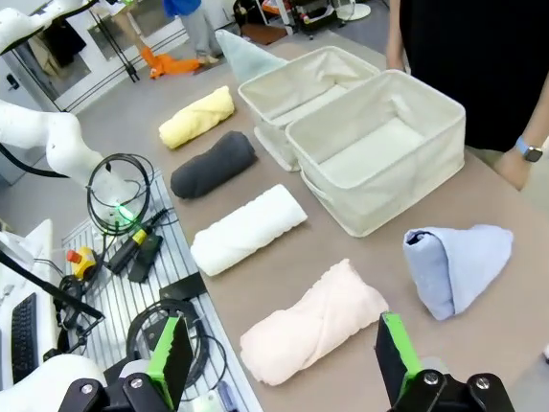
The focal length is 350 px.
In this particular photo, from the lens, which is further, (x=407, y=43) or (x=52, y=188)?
(x=52, y=188)

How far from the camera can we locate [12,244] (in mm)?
904

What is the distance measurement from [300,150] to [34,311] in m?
0.980

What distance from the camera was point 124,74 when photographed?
13.021 ft

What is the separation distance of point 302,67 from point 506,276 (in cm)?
66.9

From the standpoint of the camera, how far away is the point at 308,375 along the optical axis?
19.52 inches

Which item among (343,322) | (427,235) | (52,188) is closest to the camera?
(427,235)

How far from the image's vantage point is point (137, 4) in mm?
3410

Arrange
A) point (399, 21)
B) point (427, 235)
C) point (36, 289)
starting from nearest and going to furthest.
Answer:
point (427, 235) < point (399, 21) < point (36, 289)

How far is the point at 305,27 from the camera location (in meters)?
2.954

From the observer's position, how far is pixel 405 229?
588mm

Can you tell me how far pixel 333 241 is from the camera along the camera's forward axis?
0.624m

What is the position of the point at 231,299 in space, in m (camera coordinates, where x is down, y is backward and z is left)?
(0.172, -0.623, 0.080)

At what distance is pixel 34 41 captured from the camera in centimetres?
307.3

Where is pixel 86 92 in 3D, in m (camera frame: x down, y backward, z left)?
(-1.469, -3.853, 2.411)

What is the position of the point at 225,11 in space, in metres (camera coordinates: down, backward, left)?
(-2.368, -3.766, 0.610)

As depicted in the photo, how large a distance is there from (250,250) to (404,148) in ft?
1.249

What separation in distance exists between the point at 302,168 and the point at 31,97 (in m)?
4.319

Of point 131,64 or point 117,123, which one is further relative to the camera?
point 131,64

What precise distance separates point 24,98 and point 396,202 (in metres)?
4.507

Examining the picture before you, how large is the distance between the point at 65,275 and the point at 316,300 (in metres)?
0.980

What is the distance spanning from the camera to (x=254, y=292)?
616 millimetres

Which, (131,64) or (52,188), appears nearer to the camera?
(52,188)
